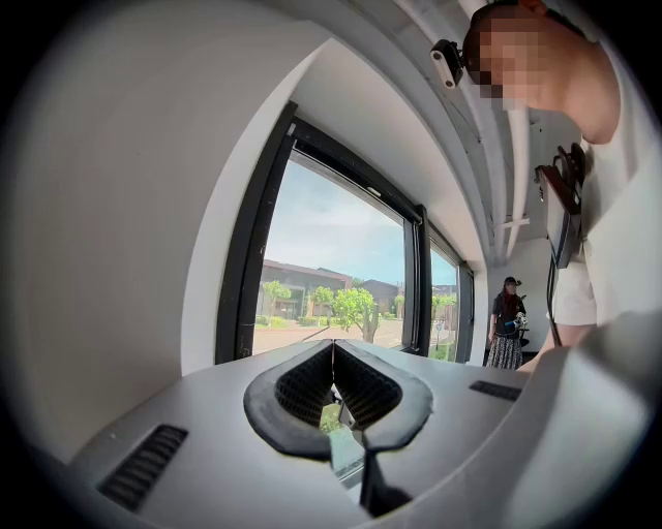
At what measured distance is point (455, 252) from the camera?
5.227ft

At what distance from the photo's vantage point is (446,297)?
148.1 centimetres

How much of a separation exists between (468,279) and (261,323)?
2910 mm

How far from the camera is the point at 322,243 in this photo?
56.1cm

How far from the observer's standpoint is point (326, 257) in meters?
0.566

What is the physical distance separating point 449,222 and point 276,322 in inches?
52.44

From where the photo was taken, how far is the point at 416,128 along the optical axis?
0.428 m

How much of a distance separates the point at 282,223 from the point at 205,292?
12.42 inches

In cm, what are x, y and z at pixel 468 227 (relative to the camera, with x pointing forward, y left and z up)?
(102.7, -112.1, 30.3)

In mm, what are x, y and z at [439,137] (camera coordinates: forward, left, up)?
(611, -588, 696)

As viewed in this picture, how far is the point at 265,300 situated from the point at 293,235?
8.71 inches

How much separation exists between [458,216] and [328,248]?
102.7 cm

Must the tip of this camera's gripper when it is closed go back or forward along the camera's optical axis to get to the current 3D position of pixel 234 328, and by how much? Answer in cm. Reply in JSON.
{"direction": "forward", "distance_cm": 14.4}

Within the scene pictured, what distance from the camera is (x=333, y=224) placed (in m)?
0.598

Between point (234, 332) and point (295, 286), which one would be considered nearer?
point (234, 332)

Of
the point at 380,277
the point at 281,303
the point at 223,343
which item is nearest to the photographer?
the point at 223,343

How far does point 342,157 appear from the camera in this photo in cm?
50.0

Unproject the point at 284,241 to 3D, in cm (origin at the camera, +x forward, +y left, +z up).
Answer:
(47.5, 14.6, 7.3)

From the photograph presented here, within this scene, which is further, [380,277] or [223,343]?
[380,277]

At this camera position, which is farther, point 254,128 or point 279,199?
point 279,199

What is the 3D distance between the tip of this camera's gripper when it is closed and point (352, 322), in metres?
0.541

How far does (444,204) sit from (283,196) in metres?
0.953

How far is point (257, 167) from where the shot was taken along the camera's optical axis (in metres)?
0.307

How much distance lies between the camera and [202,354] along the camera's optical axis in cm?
20.4

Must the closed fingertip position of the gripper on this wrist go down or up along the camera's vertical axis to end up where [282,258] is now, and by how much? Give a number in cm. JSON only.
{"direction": "up", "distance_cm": 7.1}

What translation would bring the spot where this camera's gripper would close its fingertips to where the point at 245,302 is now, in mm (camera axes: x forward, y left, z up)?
(187, 187, -25)

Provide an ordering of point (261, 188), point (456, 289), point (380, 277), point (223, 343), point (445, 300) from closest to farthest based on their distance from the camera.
point (223, 343)
point (261, 188)
point (380, 277)
point (445, 300)
point (456, 289)
